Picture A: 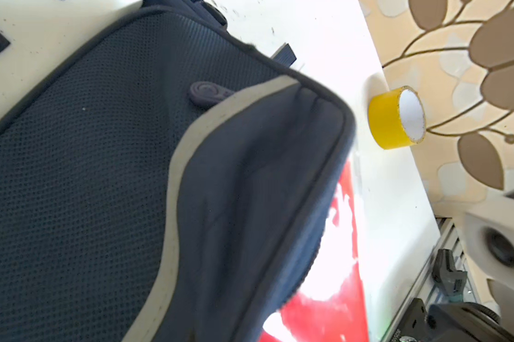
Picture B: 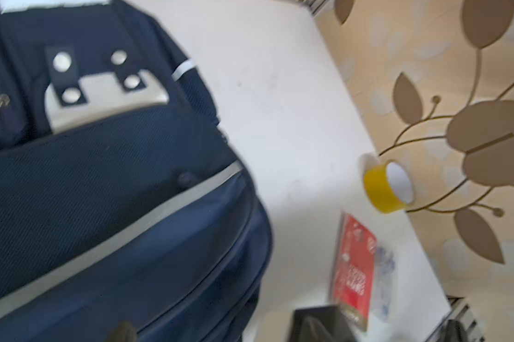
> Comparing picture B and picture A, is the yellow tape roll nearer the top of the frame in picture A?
yes
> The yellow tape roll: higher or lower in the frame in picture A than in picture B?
higher
